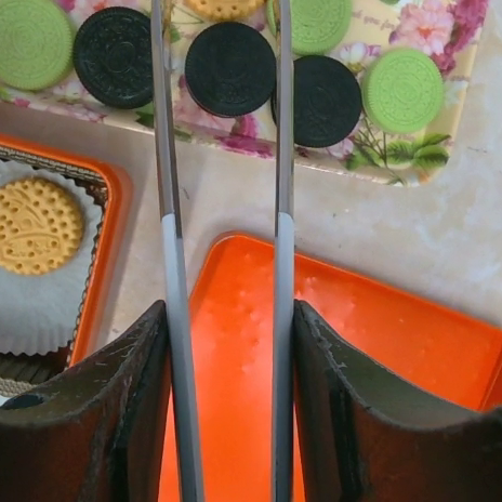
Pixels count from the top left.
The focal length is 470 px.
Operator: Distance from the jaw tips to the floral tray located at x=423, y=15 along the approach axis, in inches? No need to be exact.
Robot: That'd be 7 in.
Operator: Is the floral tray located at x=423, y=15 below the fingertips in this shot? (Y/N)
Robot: N.
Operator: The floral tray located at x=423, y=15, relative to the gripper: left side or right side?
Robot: I'm going with right.
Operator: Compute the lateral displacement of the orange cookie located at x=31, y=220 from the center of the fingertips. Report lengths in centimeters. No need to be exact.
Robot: For the orange cookie located at x=31, y=220: 10 cm left.
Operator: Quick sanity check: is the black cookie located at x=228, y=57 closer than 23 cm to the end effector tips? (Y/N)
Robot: Y
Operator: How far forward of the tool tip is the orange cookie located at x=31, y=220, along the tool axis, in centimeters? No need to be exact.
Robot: 8 cm.
